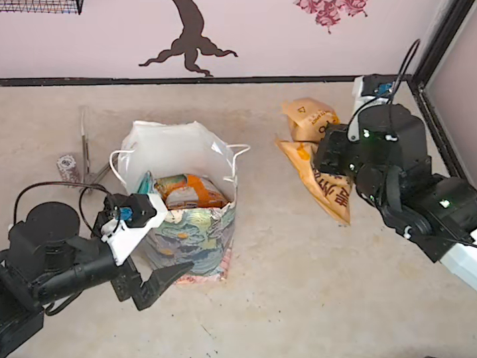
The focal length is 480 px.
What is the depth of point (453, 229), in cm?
48.7
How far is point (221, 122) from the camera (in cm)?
115.6
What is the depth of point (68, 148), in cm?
110.7
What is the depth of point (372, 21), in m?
1.184
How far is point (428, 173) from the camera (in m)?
0.551
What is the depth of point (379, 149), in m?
0.544
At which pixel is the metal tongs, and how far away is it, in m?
(84, 143), 1.094 m
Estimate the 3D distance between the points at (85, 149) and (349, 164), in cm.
62.5
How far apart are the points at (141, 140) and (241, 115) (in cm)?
37.1
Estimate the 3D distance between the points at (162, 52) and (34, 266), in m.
0.808
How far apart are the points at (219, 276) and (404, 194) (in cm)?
45.6
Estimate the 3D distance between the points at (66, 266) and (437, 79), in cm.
108.2
